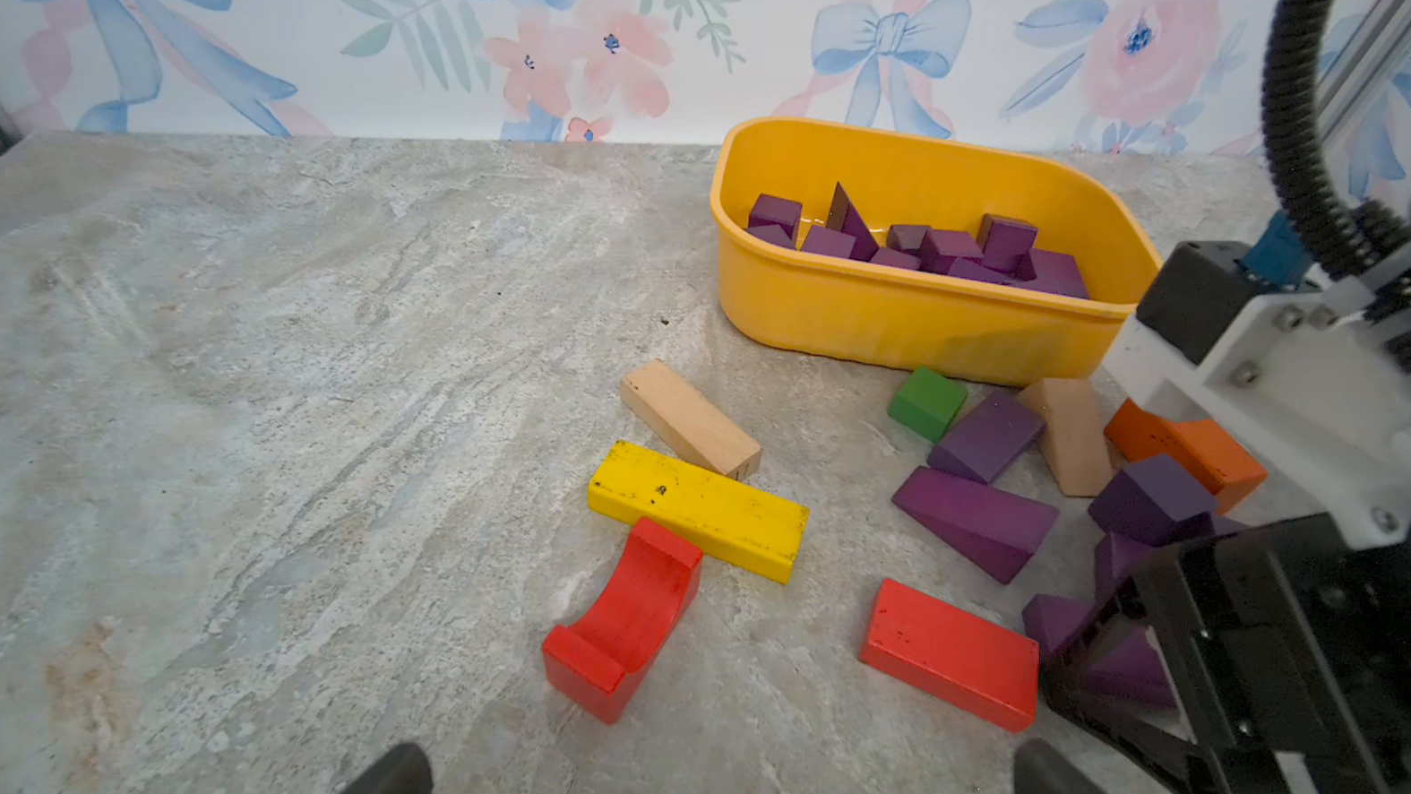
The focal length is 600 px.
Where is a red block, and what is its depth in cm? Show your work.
Location: (942, 650)
Edge pixels: (938, 697), (973, 615)
Size in the image = sqrt((973 - 938)^2 + (697 - 615)^2) = 89 px
Actual size: about 3.1 cm
Depth = focal length * actual size / size in the image = 600 * 3.1 / 89 = 20.9 cm
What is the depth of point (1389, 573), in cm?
13.0
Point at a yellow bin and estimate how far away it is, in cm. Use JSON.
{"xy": [804, 303], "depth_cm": 31.0}
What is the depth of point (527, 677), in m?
0.213
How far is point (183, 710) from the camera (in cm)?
19.6
